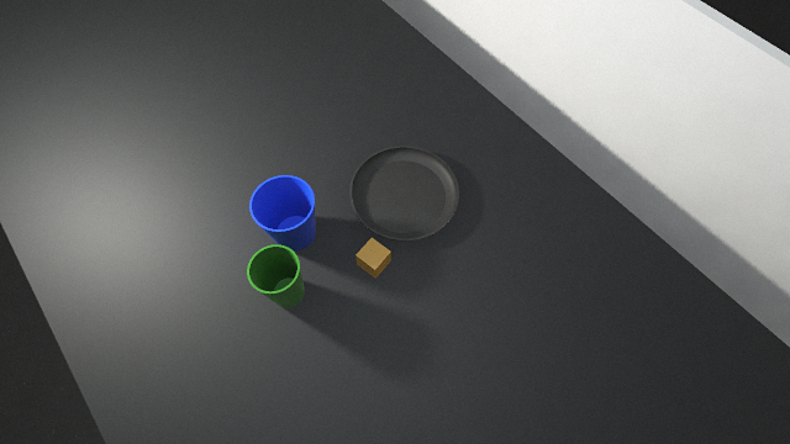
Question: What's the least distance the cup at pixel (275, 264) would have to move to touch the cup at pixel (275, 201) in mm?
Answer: 18

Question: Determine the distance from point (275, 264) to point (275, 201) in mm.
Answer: 100

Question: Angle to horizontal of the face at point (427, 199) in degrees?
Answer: 0

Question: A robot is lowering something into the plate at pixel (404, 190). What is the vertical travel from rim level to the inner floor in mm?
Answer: 15

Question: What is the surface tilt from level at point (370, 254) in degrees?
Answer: 0

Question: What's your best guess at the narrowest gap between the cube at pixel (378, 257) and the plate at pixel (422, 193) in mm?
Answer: 15

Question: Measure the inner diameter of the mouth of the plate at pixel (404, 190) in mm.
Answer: 168

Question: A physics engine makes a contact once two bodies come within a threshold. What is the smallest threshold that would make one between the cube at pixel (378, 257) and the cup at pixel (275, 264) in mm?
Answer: 81

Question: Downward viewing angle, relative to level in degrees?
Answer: 63

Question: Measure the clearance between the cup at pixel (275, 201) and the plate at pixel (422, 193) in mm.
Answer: 61

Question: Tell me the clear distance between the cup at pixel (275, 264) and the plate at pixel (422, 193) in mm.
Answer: 122

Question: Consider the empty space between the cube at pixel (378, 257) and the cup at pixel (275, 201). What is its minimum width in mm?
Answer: 75

